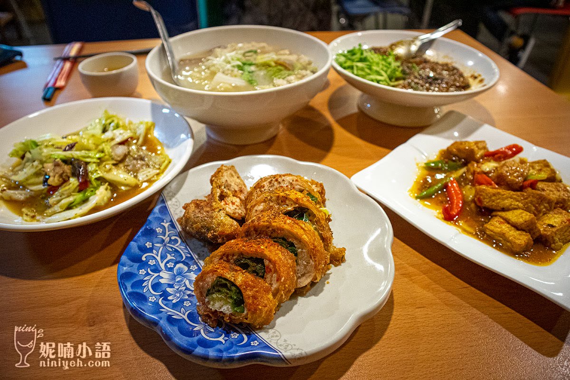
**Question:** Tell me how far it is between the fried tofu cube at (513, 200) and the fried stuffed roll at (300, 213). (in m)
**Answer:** 0.20 m

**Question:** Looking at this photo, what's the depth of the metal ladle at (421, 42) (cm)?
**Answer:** 61 cm

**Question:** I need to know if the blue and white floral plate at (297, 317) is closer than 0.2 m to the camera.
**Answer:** No

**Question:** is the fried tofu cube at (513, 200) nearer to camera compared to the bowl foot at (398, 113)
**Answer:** Yes

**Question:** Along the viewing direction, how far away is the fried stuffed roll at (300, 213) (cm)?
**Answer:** 33 cm

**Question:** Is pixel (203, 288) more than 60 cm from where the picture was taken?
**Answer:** No

